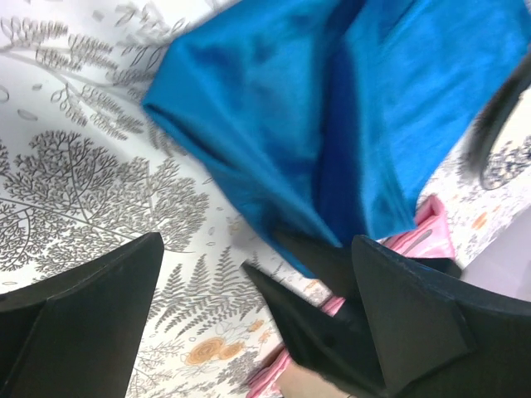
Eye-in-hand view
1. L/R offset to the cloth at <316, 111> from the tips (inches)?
right by 1.4 inches
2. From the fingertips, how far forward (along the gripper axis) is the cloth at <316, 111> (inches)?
~3.4 inches
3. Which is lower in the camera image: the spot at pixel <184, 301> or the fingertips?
the spot at pixel <184, 301>
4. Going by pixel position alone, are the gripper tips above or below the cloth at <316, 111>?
below
